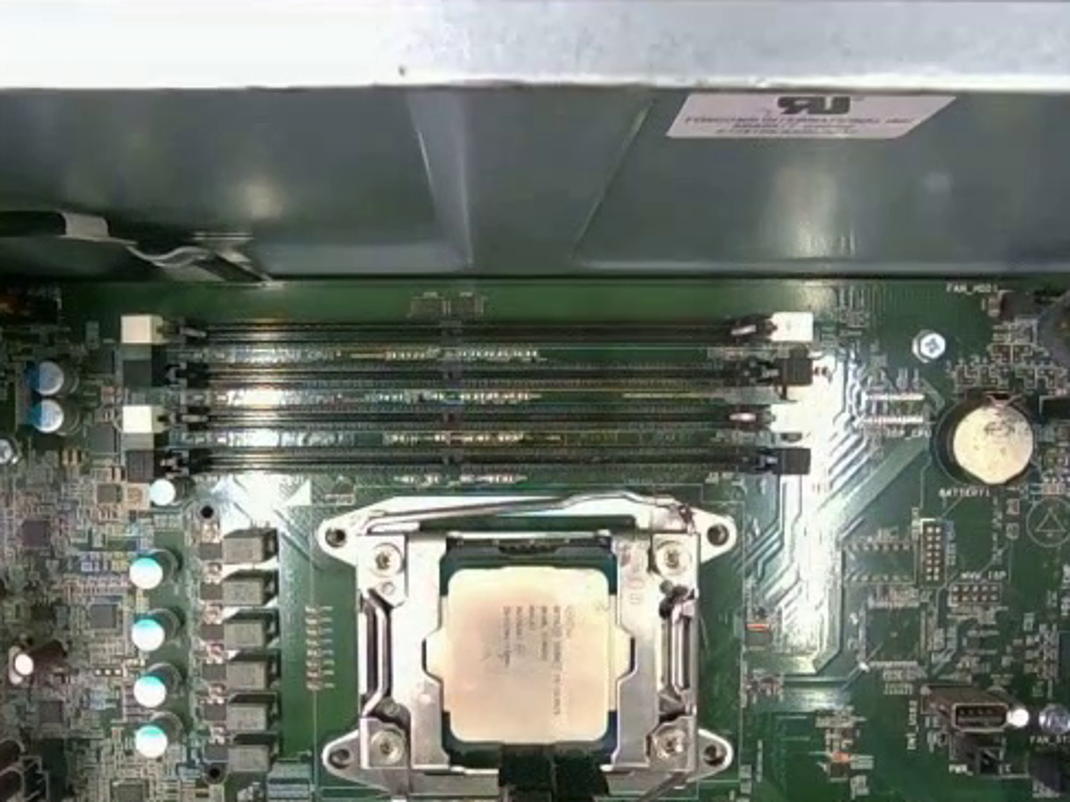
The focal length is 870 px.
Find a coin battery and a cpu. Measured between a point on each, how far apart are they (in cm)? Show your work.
Coin battery: pixel (992, 442), depth ≈ 21.2 cm
Cpu: pixel (530, 660), depth ≈ 21.2 cm
Offset across the image ≈ 12.5 cm
Depth offset = 21.2 - 21.2 = 0.0 cm
Straight-line distance = √(offset across the image² + depth offset²) = √(12.5² + 0.0²) = 12.5 cm
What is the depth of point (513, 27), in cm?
6.4
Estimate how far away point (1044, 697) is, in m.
0.222
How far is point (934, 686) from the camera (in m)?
0.221
